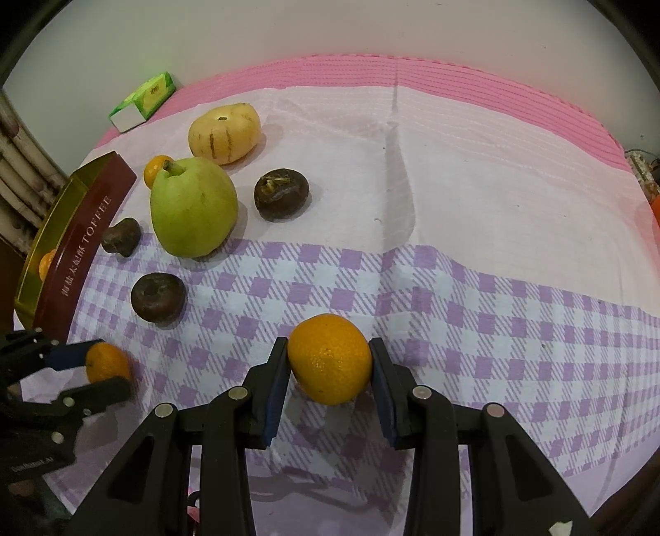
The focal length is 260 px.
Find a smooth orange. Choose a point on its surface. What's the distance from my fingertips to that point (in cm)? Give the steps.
Where the fingertips would meet: pixel (330, 350), depth ~ 12.9 cm
Smooth orange: pixel (328, 352), depth ~ 9.8 cm
Forward = object depth - fingertip depth = 9.8 - 12.9 = -3.1 cm
Right of the fingertips ~ -0.1 cm
Down from the fingertips ~ -0.8 cm
Distance = sqrt(forward**2 + right**2 + down**2) = sqrt((-3.1)**2 + (-0.1)**2 + (-0.8)**2) = 3.2 cm
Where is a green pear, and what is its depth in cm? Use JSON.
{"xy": [193, 194], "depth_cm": 12.1}
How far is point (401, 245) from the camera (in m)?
0.14
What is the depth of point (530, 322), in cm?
12.2
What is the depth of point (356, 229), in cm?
16.0
